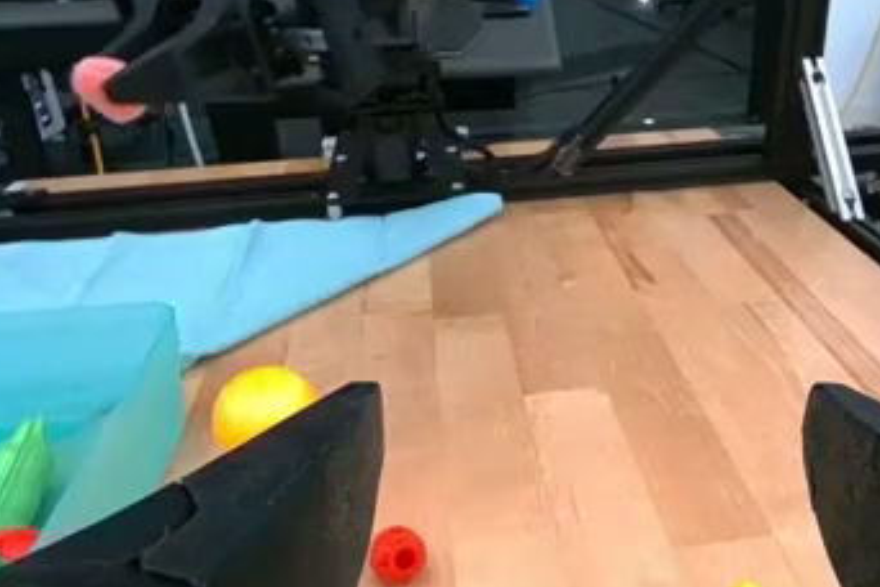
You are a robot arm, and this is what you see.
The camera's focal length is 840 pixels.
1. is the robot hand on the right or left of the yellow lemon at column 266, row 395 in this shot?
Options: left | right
right
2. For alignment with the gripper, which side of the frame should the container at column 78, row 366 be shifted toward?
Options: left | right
right
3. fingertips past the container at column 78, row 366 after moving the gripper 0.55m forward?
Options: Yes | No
Yes
